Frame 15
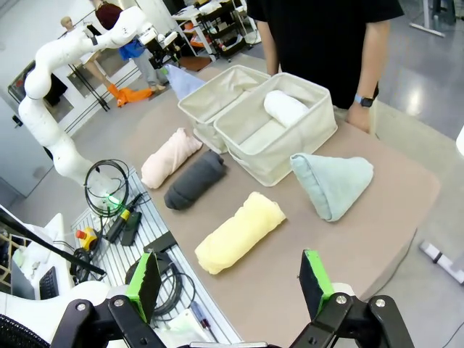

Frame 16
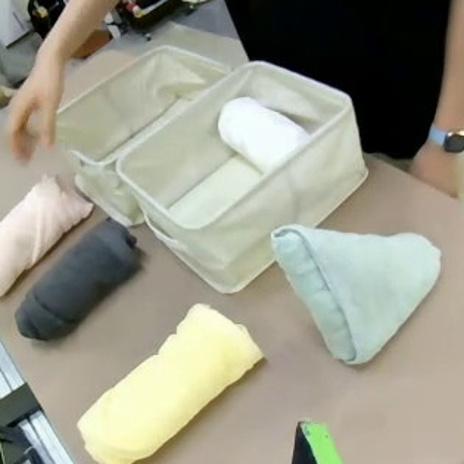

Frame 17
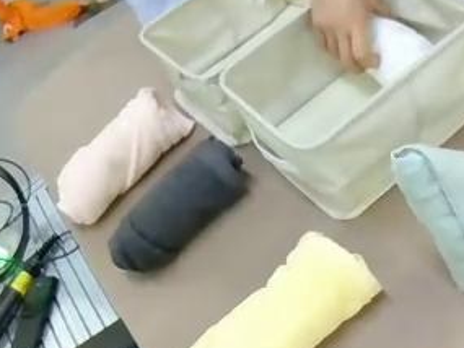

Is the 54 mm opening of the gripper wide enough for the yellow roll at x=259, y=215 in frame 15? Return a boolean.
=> False
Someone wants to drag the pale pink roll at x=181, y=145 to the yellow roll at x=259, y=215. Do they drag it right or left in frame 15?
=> Right.
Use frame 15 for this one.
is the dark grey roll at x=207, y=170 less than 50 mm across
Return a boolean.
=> False
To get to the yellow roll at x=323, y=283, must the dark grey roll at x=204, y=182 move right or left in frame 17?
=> Right.
